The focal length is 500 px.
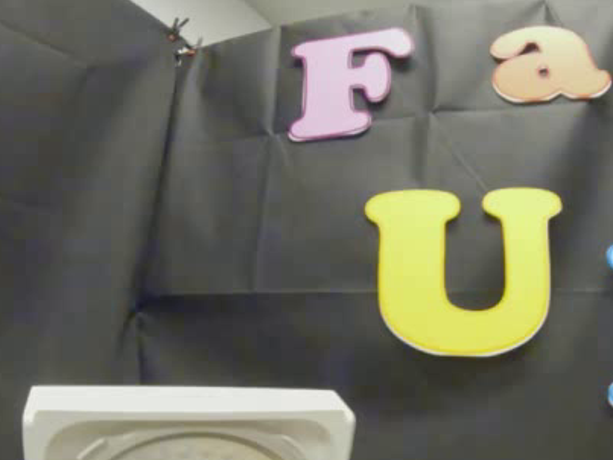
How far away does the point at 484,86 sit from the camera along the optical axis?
3.131ft

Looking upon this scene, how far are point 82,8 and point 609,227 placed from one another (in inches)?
50.69

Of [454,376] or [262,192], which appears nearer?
[454,376]

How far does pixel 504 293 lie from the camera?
2.526 feet

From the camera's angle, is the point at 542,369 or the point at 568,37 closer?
the point at 542,369

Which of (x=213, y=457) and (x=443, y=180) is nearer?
(x=213, y=457)

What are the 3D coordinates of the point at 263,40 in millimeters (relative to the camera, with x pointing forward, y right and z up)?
(1319, -114, 635)

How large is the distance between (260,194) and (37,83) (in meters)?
0.581

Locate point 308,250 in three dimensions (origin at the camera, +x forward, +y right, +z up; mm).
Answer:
(951, 3, -45)

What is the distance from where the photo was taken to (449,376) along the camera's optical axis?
750 millimetres

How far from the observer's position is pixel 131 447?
0.300 metres

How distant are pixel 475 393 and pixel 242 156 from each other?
30.87 inches

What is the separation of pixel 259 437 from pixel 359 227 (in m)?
0.636

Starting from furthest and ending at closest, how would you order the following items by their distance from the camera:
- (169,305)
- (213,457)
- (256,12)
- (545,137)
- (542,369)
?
(256,12) → (169,305) → (545,137) → (542,369) → (213,457)

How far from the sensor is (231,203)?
1.091 m

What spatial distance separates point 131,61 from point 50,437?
117.3cm

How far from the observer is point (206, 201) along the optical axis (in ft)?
3.690

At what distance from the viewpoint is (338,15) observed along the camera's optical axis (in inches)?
49.22

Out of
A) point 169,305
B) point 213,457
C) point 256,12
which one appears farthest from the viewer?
point 256,12

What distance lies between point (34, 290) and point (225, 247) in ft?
1.363

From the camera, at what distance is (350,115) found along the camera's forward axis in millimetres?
1071

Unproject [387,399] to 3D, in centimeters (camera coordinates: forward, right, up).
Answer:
(77.5, 14.2, -32.5)

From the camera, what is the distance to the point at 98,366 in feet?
3.018
